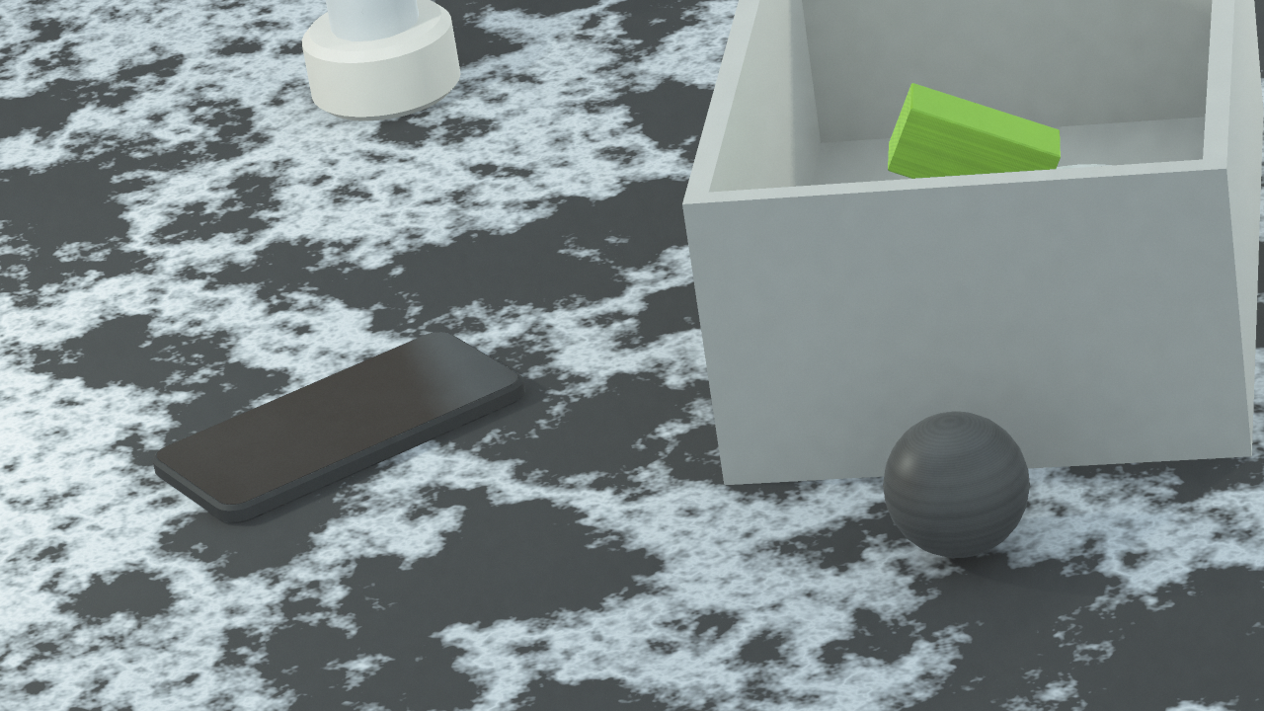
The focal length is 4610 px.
For the log: distance between the phone @ (337, 427) and the ball @ (956, 484)? A rough figure will do.
0.3 metres
